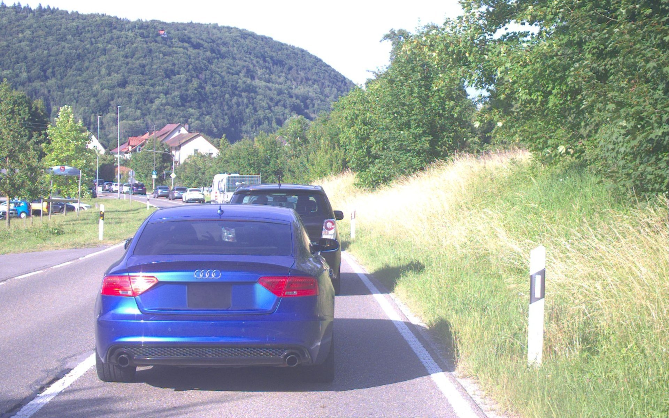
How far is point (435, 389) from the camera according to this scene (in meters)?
9.23

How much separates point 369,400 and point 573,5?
15.7 meters

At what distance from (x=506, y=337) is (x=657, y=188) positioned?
9437mm

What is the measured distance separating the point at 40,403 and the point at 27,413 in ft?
0.84

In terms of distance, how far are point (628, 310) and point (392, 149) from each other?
5478 cm

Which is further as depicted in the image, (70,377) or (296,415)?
(70,377)

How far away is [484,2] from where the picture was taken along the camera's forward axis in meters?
26.3

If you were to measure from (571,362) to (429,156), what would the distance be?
157 ft

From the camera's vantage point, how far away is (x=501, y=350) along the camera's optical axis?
34.7ft

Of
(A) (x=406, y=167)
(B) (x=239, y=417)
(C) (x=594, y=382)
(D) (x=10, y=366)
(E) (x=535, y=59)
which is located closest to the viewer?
(B) (x=239, y=417)

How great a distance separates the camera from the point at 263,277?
8379mm

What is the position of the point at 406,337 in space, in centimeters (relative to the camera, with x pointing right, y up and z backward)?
(78, -138, -1250)

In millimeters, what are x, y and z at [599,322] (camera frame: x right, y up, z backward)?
(2385, -1046, -10670)

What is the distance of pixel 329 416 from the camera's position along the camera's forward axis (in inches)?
321

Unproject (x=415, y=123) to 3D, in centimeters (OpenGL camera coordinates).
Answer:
(402, 390, -5768)

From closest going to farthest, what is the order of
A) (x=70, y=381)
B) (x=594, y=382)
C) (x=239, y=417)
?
1. (x=239, y=417)
2. (x=594, y=382)
3. (x=70, y=381)

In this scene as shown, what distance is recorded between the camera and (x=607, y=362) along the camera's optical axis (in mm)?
9864

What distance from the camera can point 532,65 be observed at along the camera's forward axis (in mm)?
23444

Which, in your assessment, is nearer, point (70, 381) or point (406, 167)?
point (70, 381)

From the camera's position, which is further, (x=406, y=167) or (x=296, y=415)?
(x=406, y=167)

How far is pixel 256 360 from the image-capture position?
8.29m

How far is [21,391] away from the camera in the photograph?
8.92m

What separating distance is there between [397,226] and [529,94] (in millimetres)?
6170
